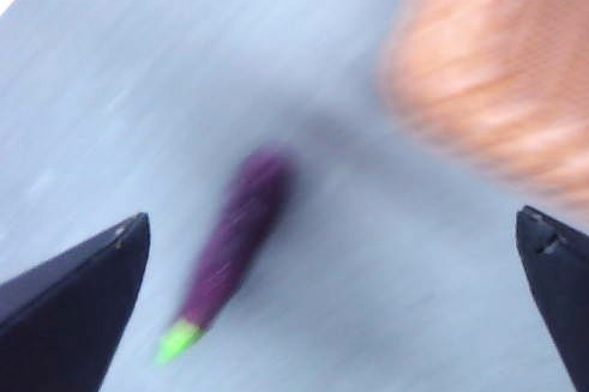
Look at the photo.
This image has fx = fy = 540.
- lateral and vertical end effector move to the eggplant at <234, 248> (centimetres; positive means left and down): (7.2, 15.3)
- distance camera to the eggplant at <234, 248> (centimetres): 38.9
